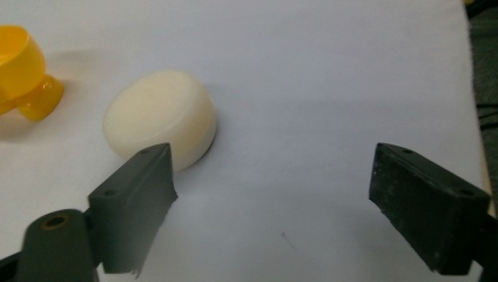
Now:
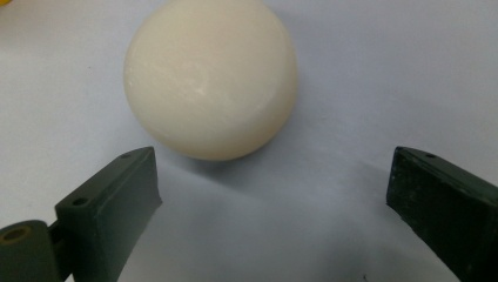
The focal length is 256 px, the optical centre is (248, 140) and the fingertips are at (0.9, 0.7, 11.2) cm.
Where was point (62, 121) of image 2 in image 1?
[64, 179]
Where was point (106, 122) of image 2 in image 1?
[94, 173]
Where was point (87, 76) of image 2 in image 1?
[86, 147]
